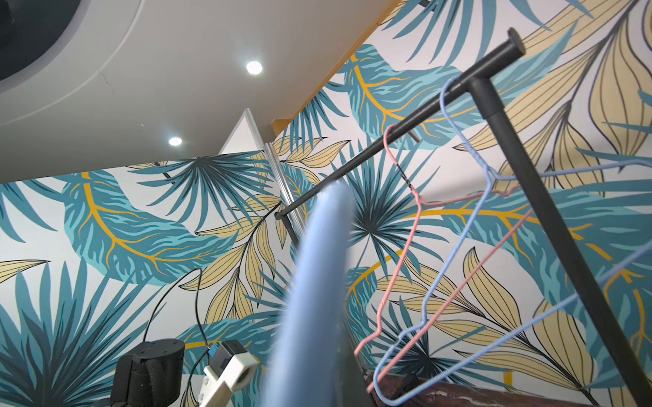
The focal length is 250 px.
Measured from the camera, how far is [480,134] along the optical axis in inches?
22.33

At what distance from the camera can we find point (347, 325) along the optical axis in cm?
101.1

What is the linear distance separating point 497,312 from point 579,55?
53.3 centimetres

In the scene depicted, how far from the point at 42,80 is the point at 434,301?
243.6 centimetres

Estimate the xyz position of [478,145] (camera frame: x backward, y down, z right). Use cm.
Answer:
(-57.5, -12.7, 35.4)

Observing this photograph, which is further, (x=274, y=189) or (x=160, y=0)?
(x=160, y=0)

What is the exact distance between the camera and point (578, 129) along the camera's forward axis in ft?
1.513

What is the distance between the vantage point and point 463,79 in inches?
9.50

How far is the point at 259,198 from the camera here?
3.186 feet

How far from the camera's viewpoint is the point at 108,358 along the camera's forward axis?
23.23 inches

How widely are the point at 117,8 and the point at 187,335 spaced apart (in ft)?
5.606

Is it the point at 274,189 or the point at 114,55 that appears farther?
the point at 114,55

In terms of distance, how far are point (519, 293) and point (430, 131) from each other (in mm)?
416

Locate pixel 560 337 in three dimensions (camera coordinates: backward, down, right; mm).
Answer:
(-548, 272, 513)

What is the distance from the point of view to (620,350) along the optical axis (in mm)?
216

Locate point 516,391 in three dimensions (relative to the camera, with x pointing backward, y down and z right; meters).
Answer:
(-0.619, 0.431, 0.469)

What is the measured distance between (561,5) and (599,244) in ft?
1.364

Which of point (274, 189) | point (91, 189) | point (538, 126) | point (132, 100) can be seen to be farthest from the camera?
point (132, 100)

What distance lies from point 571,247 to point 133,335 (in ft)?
2.814

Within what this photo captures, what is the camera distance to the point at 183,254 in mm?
750

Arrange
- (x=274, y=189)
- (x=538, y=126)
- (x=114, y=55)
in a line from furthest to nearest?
(x=114, y=55) → (x=274, y=189) → (x=538, y=126)

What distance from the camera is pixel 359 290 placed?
92.9 cm

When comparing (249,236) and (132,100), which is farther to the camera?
(132,100)
